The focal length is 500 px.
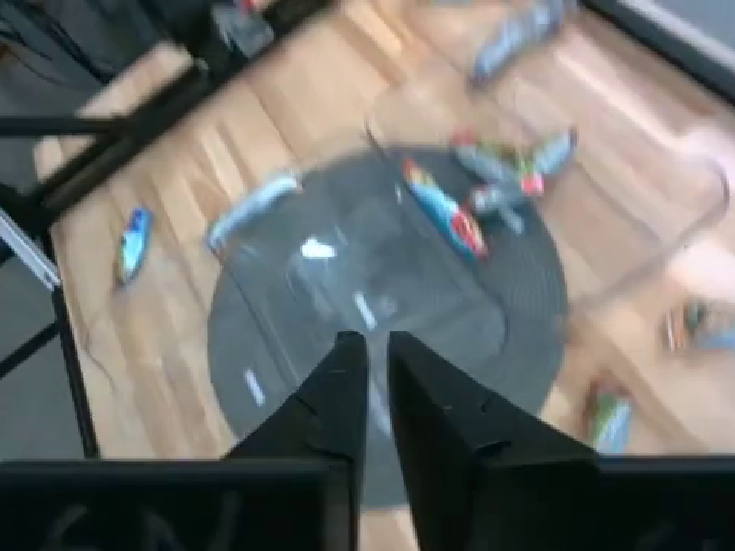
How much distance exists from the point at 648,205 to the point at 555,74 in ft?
0.582

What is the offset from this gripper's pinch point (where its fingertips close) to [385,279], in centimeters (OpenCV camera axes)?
(1.3, -1.4, 40.0)

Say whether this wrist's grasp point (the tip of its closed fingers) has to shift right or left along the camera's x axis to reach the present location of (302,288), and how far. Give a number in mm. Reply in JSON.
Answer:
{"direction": "left", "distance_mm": 75}

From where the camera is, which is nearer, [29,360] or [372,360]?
[372,360]

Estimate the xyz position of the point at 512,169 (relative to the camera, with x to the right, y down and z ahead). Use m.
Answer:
(0.132, -0.098, 0.467)

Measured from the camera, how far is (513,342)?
0.447m

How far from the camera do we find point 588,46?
531 millimetres

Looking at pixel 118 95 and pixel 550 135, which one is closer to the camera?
pixel 550 135

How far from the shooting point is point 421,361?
88 mm

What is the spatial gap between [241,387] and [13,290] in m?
2.060

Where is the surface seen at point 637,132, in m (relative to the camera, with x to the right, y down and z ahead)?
(0.252, -0.134, 0.480)

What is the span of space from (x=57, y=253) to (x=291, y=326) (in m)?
0.420

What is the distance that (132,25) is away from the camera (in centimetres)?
218.4

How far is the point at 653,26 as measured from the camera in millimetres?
502

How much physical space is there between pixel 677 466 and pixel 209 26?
741 millimetres

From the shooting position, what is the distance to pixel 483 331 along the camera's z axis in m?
0.459

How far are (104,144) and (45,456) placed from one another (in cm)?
143.8

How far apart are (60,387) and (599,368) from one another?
189.4 cm

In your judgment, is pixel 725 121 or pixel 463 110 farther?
pixel 463 110

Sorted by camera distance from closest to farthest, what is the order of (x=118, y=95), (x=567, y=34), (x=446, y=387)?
(x=446, y=387) < (x=567, y=34) < (x=118, y=95)

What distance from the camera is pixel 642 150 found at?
47.3cm

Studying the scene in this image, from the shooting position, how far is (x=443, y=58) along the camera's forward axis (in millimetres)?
590

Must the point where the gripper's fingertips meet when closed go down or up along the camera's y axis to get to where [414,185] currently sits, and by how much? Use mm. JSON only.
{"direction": "up", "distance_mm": 107}

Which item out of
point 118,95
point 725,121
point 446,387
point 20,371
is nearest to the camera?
point 446,387

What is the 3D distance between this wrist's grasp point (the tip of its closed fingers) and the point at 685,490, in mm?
76

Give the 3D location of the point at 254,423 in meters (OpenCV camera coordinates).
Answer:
(-0.114, 0.149, 0.500)

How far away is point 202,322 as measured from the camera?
22.35 inches
